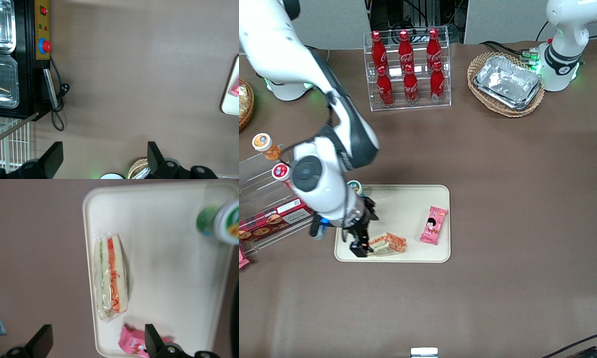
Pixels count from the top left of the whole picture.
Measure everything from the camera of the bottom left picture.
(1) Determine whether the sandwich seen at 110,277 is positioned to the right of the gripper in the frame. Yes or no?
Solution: yes
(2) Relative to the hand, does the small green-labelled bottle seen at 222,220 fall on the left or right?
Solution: I'm going with right.
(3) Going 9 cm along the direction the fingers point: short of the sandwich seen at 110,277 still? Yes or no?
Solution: yes
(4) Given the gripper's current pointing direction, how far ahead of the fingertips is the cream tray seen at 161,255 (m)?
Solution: 0.157 m or so.
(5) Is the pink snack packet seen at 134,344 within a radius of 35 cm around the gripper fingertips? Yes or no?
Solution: yes
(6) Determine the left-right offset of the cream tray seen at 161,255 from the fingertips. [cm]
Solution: Estimate: 10.9 cm to the right.
